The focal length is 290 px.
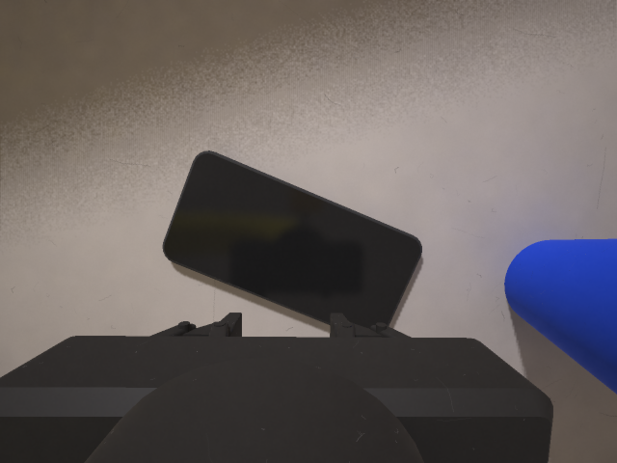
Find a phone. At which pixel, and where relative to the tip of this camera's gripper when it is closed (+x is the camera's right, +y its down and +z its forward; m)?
(288,244), offset (-0.001, -0.043, 0.037)

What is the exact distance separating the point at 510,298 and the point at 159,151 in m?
0.25

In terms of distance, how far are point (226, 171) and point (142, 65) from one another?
0.08 m

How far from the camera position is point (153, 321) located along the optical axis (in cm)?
20.0

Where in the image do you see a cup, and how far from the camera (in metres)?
(571, 299), 0.140 metres

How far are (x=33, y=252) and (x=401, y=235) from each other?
241 millimetres

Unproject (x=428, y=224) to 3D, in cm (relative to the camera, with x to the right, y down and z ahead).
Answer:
(7.9, -0.5, 19.4)

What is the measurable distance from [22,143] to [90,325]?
0.12 metres

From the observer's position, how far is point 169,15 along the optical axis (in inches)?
7.09

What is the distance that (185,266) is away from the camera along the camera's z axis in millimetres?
189

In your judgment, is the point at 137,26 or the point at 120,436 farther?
the point at 137,26

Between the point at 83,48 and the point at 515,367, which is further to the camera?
the point at 515,367

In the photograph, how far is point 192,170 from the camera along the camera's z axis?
0.596 feet

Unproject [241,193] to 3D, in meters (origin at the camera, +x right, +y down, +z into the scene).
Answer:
(-0.042, -0.024, 0.183)

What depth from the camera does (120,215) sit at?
0.19 meters

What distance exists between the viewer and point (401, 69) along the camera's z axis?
18.4 cm

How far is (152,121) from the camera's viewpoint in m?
0.19

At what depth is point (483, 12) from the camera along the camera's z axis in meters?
0.18
